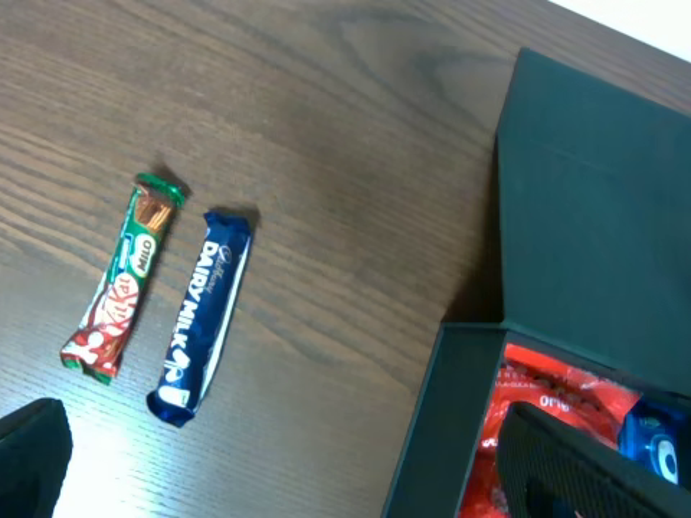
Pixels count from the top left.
### Which edge of the image, right or left, is the gripper closer to than the blue Dairy Milk bar @ 197,314 is?
right

### In the camera's view, shifting the gripper which way, left or right, would narrow the sideways gap to the red-green Milo KitKat bar @ 121,276?
left

